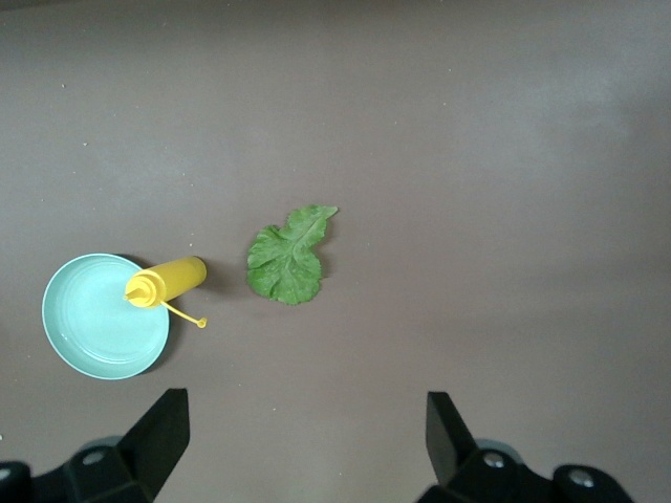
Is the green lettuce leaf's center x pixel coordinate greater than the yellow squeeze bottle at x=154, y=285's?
yes
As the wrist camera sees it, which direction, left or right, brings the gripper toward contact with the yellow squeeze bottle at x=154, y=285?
left
